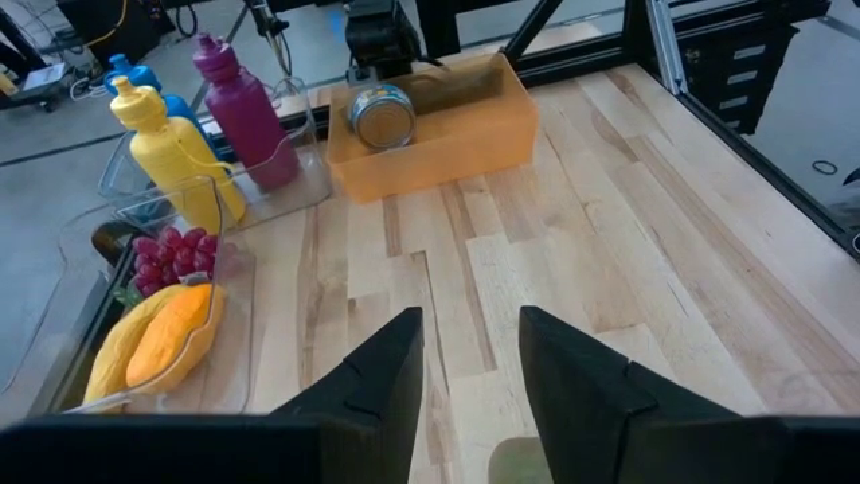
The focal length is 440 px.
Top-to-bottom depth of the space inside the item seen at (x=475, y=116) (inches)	2
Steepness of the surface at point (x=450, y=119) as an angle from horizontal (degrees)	1
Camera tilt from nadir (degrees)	45
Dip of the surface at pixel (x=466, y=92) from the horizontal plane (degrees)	80
